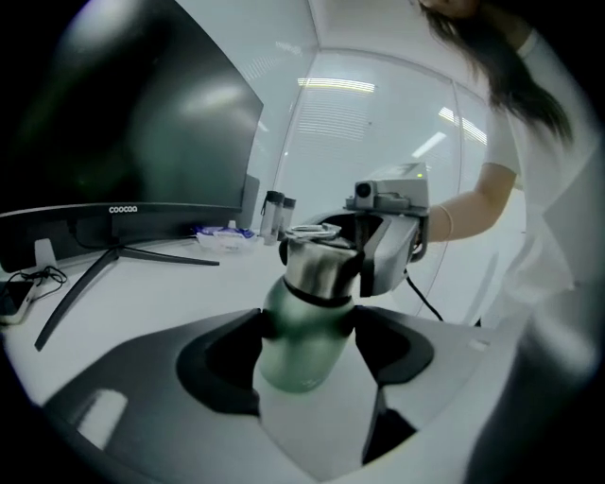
Relative to the camera, point (283,192) sits at a depth of 0.866 metres.
The green bottle at (301,346) appears at a camera distance of 0.063 metres.
From the steel lid at (317,265) to point (325,132) it is 0.960 metres.
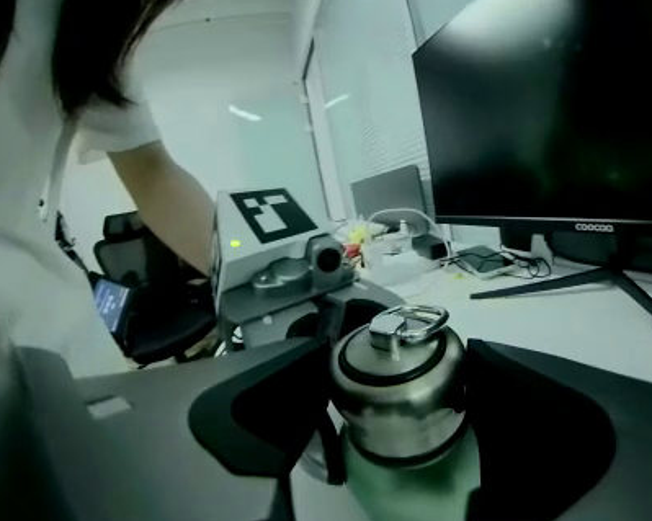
Relative to the camera, point (572,244) sits at a depth of 0.242 metres.
The lid at (394,386) appears at a camera distance of 0.073 metres.
From point (541,13) to point (224,67) it is 3.208 metres.
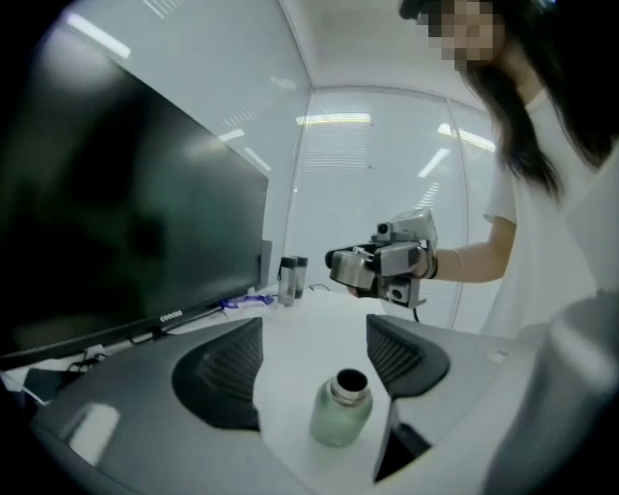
Relative to the camera, point (217,252) sits at a depth of 0.305 metres.
Point (380,336) appears at a camera distance of 0.075 metres.
From point (206,274) to point (254,247) it is 0.185 metres.
